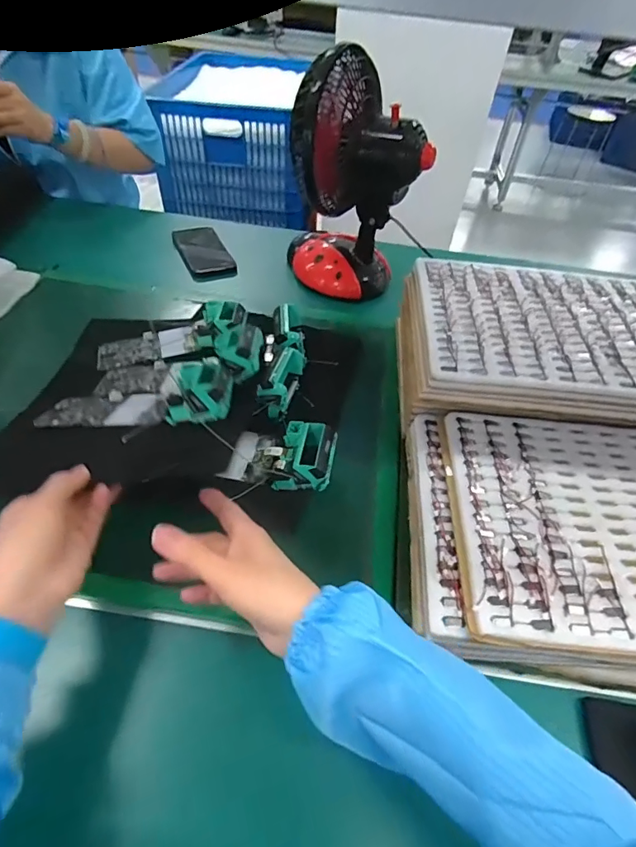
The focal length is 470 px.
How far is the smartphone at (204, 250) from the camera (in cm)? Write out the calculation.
Edges: (172, 232), (237, 273)
Real size across the view ≈ 13.9 cm
Size in the image = √((237 − 172)² + (273 − 232)²) = 77 px
Distance from the camera = focal length × real size ÷ size in the image = 470 × 13.9 ÷ 77 = 84.8 cm
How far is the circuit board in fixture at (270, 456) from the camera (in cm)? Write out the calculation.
Edges: (231, 452), (333, 460)
Real size across the view ≈ 11.3 cm
Size in the image = √((333 − 231)² + (460 − 452)²) = 102 px
Distance from the camera = focal length × real size ÷ size in the image = 470 × 11.3 ÷ 102 = 52.1 cm
